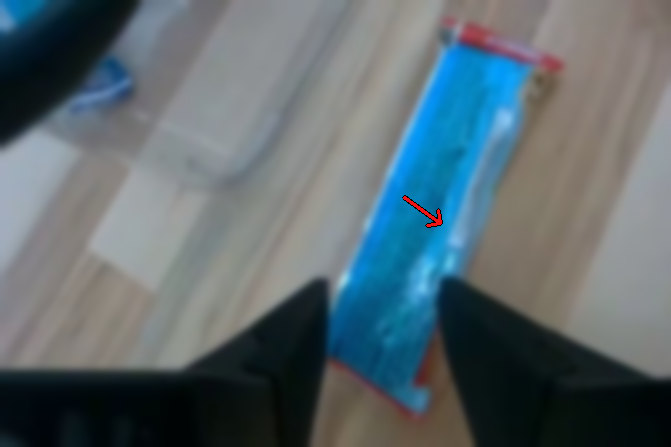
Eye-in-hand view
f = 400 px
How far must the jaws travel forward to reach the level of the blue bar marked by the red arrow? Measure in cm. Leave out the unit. 1.2
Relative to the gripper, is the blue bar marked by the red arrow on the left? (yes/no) no
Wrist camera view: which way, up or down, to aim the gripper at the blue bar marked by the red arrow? up
